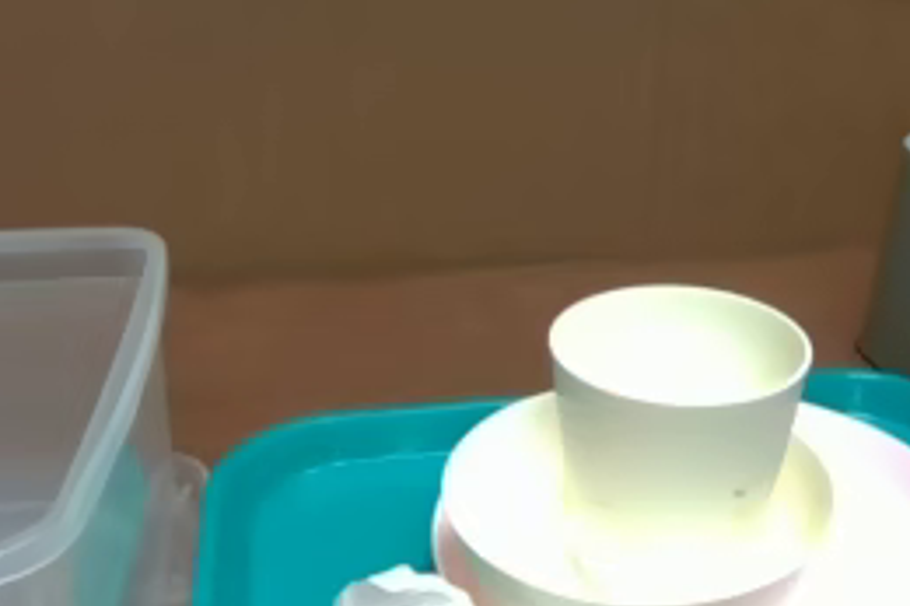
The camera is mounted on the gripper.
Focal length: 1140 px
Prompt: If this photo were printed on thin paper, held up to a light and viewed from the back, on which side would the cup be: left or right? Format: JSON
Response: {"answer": "left"}

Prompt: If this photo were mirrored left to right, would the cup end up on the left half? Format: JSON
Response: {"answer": "yes"}

